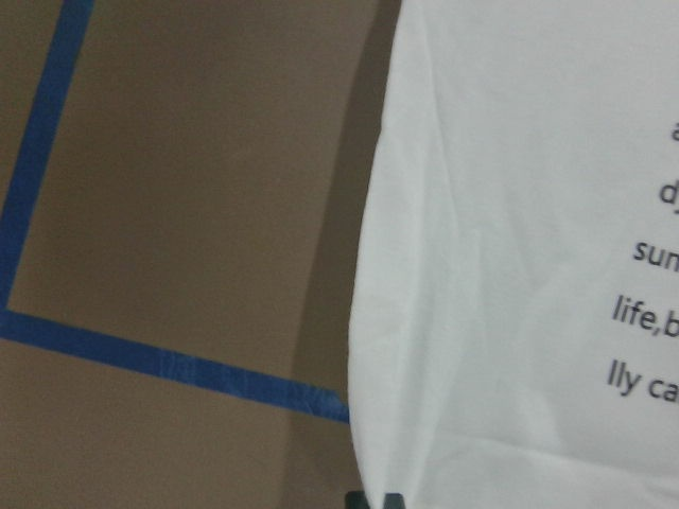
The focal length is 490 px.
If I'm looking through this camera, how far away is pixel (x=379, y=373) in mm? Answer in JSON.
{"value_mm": 158}
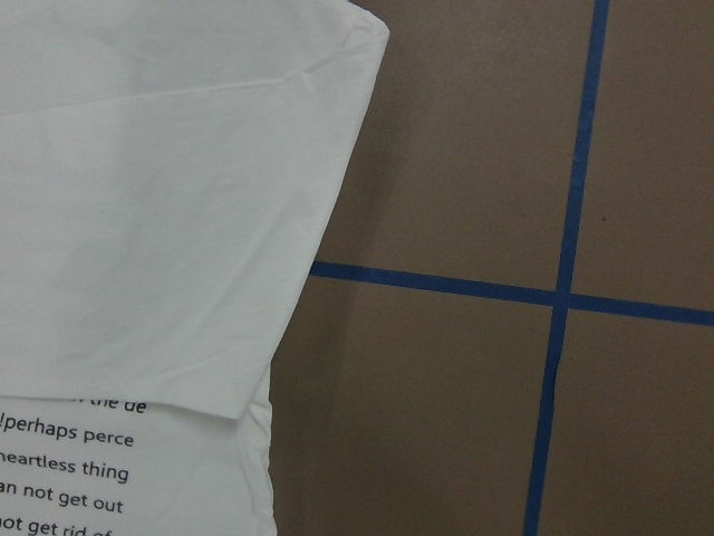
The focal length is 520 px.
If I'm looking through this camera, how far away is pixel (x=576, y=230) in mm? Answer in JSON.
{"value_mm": 343}
